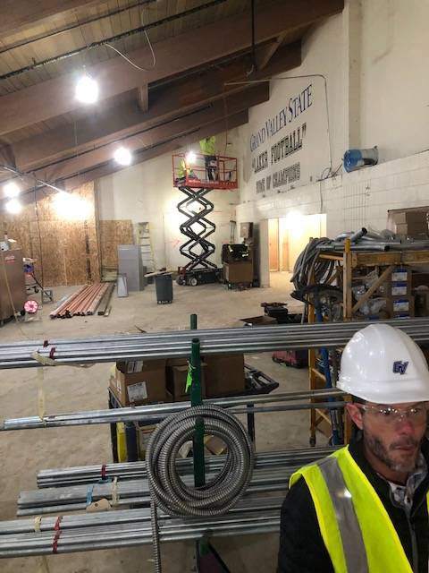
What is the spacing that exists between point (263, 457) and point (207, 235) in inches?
484

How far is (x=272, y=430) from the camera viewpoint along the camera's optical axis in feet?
11.8

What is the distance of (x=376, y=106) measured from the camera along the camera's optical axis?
544 cm

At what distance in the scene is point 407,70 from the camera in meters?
4.74

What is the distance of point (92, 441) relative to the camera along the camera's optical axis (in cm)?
345

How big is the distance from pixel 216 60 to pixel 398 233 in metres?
5.72

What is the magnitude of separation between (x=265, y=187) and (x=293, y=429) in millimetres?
8482

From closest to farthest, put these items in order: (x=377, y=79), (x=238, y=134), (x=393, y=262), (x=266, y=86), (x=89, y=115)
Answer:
1. (x=393, y=262)
2. (x=377, y=79)
3. (x=89, y=115)
4. (x=266, y=86)
5. (x=238, y=134)

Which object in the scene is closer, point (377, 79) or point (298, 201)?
point (377, 79)

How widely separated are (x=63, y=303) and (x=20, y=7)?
700 cm

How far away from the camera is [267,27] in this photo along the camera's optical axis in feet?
19.5

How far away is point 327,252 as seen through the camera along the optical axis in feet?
11.2

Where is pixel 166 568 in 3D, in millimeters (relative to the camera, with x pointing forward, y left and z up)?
(2133, 270, -1589)

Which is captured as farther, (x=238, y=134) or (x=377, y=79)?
(x=238, y=134)

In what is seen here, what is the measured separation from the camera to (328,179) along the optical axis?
654 centimetres

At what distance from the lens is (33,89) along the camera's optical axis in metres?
5.52

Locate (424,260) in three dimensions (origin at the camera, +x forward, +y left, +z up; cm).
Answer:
(284, -157, 20)

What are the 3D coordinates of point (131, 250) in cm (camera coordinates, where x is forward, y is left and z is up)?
(1223, 267, 117)

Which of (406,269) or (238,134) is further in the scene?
(238,134)

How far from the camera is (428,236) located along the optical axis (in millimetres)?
3547

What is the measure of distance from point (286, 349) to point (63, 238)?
43.2ft

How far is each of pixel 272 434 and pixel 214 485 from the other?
1.91m

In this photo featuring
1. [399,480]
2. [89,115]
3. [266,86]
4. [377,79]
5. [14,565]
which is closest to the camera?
[399,480]
